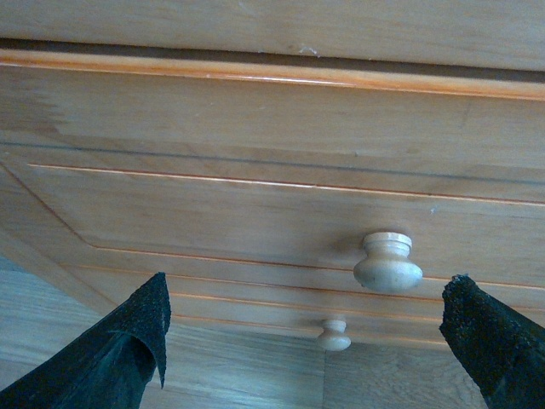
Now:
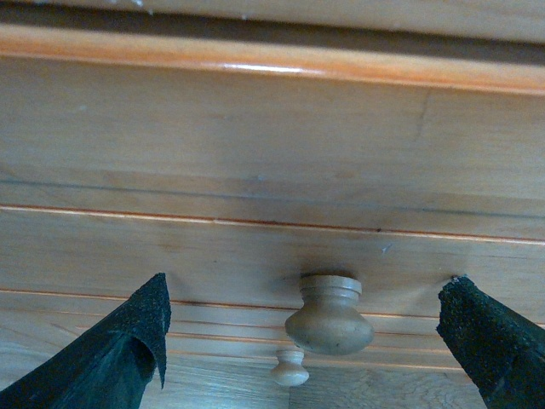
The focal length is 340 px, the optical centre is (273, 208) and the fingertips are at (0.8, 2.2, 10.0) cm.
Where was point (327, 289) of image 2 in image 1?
[387, 242]
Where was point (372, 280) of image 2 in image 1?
[420, 239]
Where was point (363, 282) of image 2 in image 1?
[413, 240]
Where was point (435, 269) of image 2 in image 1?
[470, 229]
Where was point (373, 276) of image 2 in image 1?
[421, 235]
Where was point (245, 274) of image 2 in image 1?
[321, 233]
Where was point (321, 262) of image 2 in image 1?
[383, 221]
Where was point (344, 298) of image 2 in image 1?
[399, 249]
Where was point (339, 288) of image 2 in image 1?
[396, 241]
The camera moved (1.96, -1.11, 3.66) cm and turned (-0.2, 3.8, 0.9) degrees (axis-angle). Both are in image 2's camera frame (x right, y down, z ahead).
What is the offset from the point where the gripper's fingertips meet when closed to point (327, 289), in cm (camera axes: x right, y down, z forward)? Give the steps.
In image 1: (387, 242)
Lens distortion: small
Without the rotation = (387, 242) rotated by (0.2, -3.8, -0.9) degrees = (363, 239)
Shift in y = 239 - 289 = -50 px
Pixels from centre = 239 - 208 = 31 px
Depth = (focal length * move down - pixels from centre * move ahead) / shift = (340 * (-1.11) - 31 * 3.66) / (-50) = (-377.4 - 113.46) / (-50) = -490.86 / (-50) = 9.8 cm
Right of the camera = (x - centre x) * depth / focal length = (327 - 273) * 9.8 / 340 = 1.6 cm
Down from the camera = (y - centre y) * depth / focal length = (289 - 208) * 9.8 / 340 = 2.3 cm
From the fingertips = (right, down, depth) - fingertips = (1.6, 2.3, 9.8) - (0.8, 2.2, 10.0) = (0.8, 0.1, -0.2) cm
Between the fingers? yes
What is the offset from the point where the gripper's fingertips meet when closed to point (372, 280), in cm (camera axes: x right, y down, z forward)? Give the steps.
In image 1: (420, 239)
Lens distortion: small
Without the rotation = (420, 239) rotated by (0.2, -3.8, -0.9) degrees = (394, 235)
Shift in y = 235 - 280 = -45 px
Pixels from centre = 235 - 208 = 27 px
Depth = (focal length * move down - pixels from centre * move ahead) / shift = (340 * (-1.11) - 27 * 3.66) / (-45) = (-377.4 - 98.82) / (-45) = -476.22 / (-45) = 10.6 cm
Right of the camera = (x - centre x) * depth / focal length = (372 - 273) * 10.6 / 340 = 3.1 cm
Down from the camera = (y - centre y) * depth / focal length = (280 - 208) * 10.6 / 340 = 2.2 cm
From the fingertips = (right, down, depth) - fingertips = (3.1, 2.2, 10.6) - (0.8, 2.2, 10.0) = (2.3, 0.0, 0.6) cm
Between the fingers? maybe
